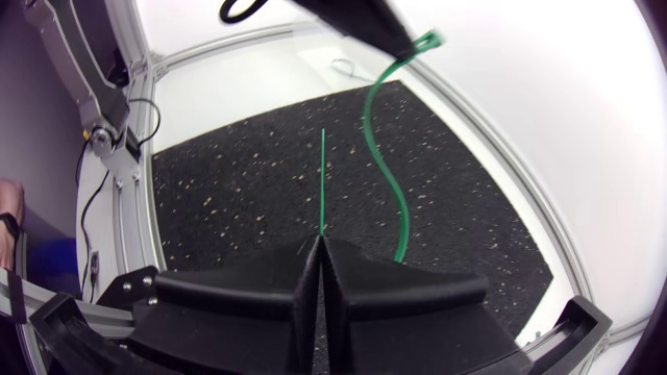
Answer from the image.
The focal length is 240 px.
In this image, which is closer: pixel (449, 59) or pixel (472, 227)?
pixel (472, 227)

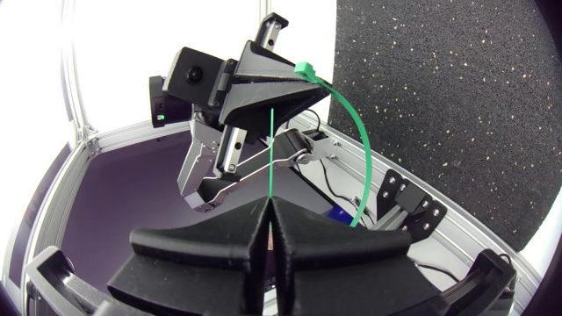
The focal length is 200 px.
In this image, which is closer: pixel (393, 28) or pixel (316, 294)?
pixel (316, 294)

